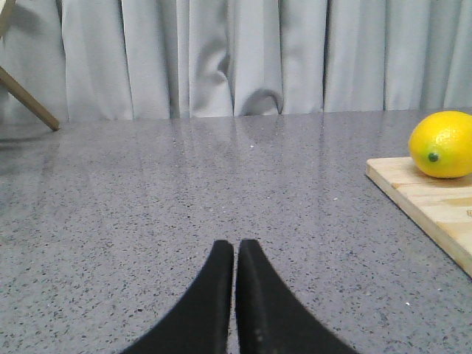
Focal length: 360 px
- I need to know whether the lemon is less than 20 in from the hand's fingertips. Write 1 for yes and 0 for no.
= 1
